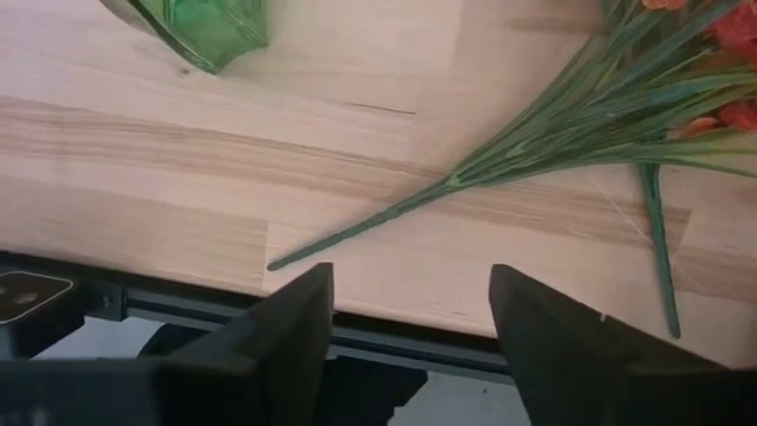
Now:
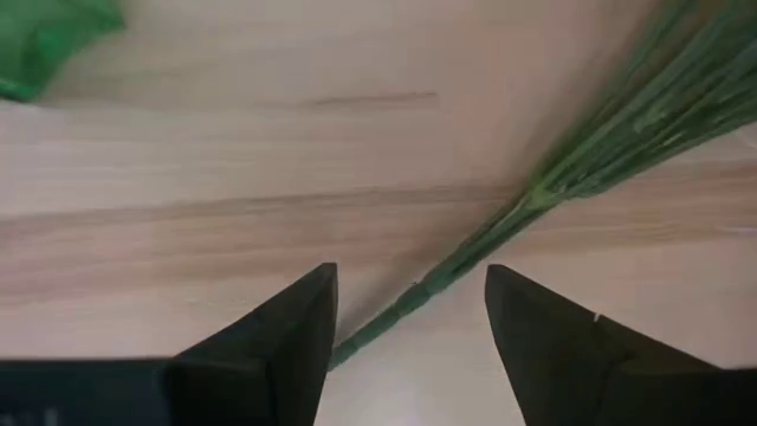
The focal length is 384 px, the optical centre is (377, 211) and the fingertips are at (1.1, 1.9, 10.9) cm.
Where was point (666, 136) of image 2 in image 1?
[527, 162]
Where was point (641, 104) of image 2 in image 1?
[512, 143]
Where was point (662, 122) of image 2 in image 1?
[525, 155]
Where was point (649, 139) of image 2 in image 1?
[518, 162]
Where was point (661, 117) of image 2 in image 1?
[522, 152]
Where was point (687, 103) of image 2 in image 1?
[537, 147]
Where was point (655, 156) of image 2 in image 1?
[521, 173]
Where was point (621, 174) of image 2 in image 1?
[501, 179]
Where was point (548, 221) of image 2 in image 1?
[460, 197]
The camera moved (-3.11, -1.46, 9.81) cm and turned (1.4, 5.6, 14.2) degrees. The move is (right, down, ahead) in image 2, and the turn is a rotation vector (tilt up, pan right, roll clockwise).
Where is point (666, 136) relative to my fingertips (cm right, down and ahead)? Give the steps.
In image 1: (527, 162)
Lens distortion: small
With the camera's turn undone = (527, 162) rotated by (-1.4, -5.6, -14.2) degrees = (470, 143)
Shift in x = 470 - 666 = -196 px
Pixels from centre = 470 - 377 = 93 px
Depth = (focal length * move right - pixels from centre * move ahead) / shift = (384 * (-3.11) - 93 * 9.81) / (-196) = (-1194.24 - 912.33) / (-196) = -2106.57 / (-196) = 10.7 cm
Right of the camera = (x - centre x) * depth / focal length = (666 - 377) * 10.7 / 384 = 8.1 cm
Down from the camera = (y - centre y) * depth / focal length = (136 - 211) * 10.7 / 384 = -2.1 cm
Offset = (right, down, depth) - fingertips = (8.1, -2.1, 10.7) - (1.1, 1.9, 10.9) = (7.0, -4.0, -0.2) cm
Between the fingers? no
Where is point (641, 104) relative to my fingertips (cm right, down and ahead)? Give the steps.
In image 1: (512, 143)
Lens distortion: small
With the camera's turn undone = (512, 143) rotated by (-1.4, -5.6, -14.2) degrees = (452, 129)
Shift in x = 452 - 641 = -189 px
Pixels from centre = 452 - 377 = 75 px
Depth = (focal length * move right - pixels from centre * move ahead) / shift = (384 * (-3.11) - 75 * 9.81) / (-189) = (-1194.24 - 735.75) / (-189) = -1929.99 / (-189) = 10.2 cm
Right of the camera = (x - centre x) * depth / focal length = (641 - 377) * 10.2 / 384 = 7.0 cm
Down from the camera = (y - centre y) * depth / focal length = (104 - 211) * 10.2 / 384 = -2.8 cm
Offset = (right, down, depth) - fingertips = (7.0, -2.8, 10.2) - (1.1, 1.9, 10.9) = (5.9, -4.7, -0.7) cm
Between the fingers? no
